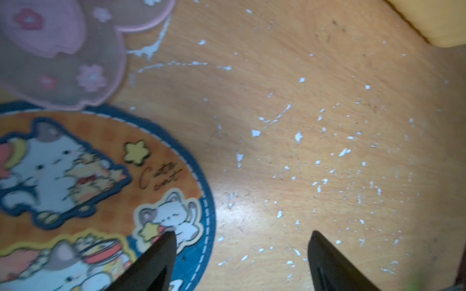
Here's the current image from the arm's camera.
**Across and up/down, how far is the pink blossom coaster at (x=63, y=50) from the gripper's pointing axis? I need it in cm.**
Left 10.1 cm and up 9.1 cm.

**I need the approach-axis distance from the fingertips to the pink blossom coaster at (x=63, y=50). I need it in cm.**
About 4.7 cm.

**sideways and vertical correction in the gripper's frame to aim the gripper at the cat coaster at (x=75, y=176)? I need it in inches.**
Left 4.0 in and up 0.9 in.

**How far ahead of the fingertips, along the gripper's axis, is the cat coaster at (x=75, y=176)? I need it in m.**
About 0.023 m.

